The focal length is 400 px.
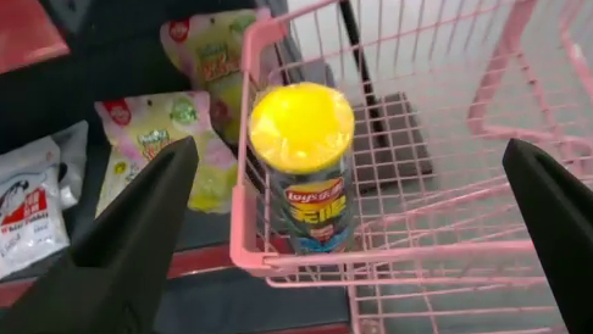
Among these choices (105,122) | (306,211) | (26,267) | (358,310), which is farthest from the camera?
(358,310)

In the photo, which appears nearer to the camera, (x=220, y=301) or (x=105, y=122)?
(x=105, y=122)

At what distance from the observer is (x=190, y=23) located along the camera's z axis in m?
0.583

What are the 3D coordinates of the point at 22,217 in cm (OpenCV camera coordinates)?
(-45.9, 8.5, 70.3)

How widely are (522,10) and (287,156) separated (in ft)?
1.511

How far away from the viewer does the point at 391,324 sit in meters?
0.903

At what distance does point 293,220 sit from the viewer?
34.2cm

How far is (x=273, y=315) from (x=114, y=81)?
0.597m

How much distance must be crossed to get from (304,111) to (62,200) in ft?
1.983

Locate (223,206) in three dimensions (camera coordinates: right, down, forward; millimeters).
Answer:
(-108, 60, 614)

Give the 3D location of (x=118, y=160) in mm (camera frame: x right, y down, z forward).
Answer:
(-303, -12, 708)

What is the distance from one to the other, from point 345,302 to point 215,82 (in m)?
0.560

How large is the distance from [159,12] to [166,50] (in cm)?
5.5

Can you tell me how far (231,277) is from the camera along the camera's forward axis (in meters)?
1.007

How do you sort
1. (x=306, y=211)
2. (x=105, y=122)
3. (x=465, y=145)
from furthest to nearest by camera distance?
(x=465, y=145), (x=105, y=122), (x=306, y=211)

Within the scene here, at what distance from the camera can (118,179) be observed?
687mm

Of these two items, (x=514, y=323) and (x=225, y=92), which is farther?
(x=514, y=323)

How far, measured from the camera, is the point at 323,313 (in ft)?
2.923

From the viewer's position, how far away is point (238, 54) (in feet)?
1.893

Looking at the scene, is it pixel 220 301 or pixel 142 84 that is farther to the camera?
pixel 220 301

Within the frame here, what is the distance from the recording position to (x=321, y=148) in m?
0.255

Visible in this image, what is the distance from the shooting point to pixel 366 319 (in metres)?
0.865

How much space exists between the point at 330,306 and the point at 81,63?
0.678 meters
